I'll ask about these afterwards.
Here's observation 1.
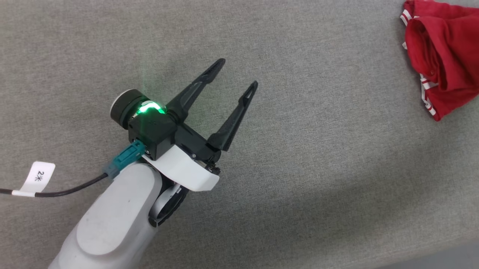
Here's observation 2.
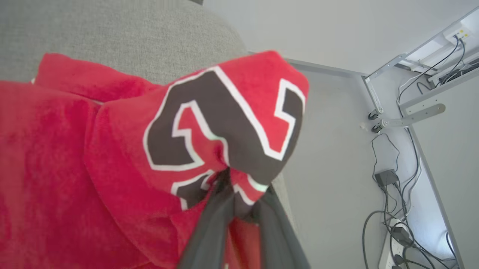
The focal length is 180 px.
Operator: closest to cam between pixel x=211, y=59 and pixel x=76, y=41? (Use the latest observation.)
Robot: pixel x=76, y=41
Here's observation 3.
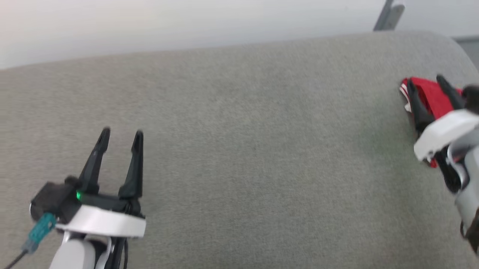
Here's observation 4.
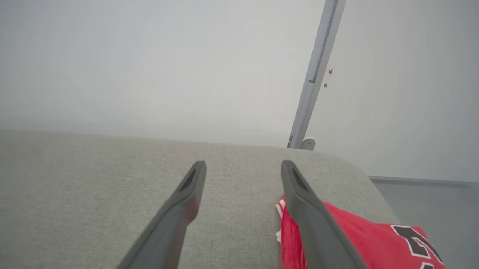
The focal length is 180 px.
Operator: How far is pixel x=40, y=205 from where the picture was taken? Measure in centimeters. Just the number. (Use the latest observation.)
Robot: 24
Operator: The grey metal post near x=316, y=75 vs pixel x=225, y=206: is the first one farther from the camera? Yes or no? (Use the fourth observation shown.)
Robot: Yes
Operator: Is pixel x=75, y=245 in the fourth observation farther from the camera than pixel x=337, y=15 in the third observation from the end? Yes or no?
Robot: No
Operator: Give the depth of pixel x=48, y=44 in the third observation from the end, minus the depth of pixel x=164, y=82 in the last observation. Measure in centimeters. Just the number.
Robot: -31
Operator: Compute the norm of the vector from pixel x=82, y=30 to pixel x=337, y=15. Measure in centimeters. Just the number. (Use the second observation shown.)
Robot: 69
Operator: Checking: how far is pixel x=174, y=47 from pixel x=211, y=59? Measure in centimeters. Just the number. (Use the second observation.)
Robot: 5
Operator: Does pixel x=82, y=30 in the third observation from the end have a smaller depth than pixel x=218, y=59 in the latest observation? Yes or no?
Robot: Yes
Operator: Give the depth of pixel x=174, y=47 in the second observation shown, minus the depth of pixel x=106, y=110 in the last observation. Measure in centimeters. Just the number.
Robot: -28
